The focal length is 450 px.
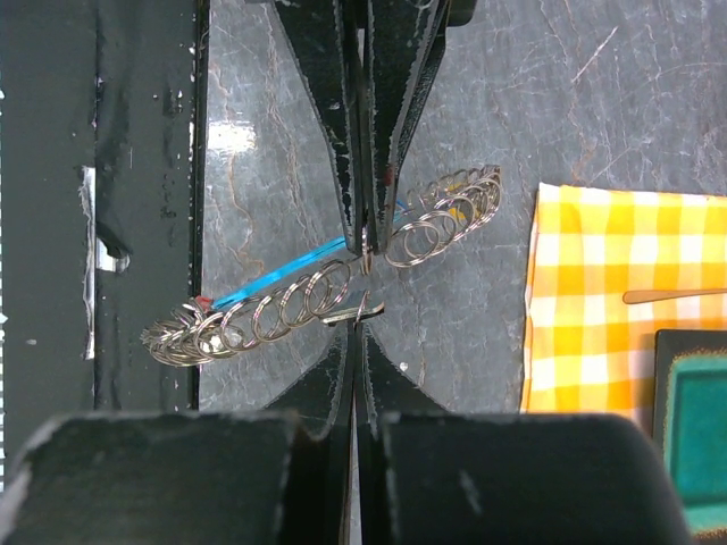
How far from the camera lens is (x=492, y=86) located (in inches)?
13.86

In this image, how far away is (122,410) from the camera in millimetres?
296

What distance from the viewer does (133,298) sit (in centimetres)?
29.6

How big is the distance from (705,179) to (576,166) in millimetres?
139

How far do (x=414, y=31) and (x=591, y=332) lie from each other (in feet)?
1.124

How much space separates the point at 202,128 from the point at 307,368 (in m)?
0.185

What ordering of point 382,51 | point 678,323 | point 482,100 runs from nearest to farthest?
point 382,51 → point 482,100 → point 678,323

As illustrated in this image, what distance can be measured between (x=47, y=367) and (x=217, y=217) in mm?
145

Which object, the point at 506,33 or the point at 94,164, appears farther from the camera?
the point at 506,33

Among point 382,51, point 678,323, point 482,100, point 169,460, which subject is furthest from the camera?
point 678,323

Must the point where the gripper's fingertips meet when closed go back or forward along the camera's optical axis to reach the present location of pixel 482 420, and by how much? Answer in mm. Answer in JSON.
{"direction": "back", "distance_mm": 115}

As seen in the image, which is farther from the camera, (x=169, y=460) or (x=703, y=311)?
(x=703, y=311)

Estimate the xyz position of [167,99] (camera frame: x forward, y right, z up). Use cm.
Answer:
(29.8, -13.1, 11.8)

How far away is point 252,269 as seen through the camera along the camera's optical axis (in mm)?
315

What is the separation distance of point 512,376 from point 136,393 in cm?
28.5

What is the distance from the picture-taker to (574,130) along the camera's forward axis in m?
0.370

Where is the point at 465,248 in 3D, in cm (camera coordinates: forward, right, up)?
(35.1, 8.2, 2.0)

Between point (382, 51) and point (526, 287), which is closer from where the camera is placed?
point (382, 51)

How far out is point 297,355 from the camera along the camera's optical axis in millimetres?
324

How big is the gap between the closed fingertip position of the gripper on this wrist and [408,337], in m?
0.199

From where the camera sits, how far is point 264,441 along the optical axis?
0.033 meters

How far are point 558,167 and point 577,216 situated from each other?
0.044m

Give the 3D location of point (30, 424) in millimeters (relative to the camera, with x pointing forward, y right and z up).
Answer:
(283, -213, -97)

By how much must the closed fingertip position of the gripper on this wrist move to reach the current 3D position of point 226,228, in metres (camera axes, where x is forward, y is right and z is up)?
(0.162, -0.093, 0.052)

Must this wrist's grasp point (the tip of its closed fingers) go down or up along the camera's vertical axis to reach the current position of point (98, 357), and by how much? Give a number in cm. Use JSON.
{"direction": "down", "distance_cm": 3.5}

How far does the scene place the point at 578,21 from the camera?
36.8 centimetres

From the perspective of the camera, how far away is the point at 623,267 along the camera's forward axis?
1.246 feet
